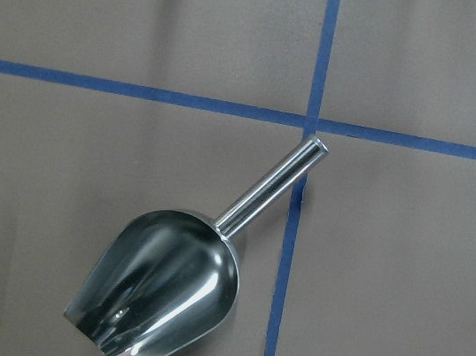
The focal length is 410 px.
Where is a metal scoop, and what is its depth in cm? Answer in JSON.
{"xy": [158, 287], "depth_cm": 30.4}
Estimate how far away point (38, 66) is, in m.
0.33
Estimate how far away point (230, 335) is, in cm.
33.4
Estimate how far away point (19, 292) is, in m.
0.33
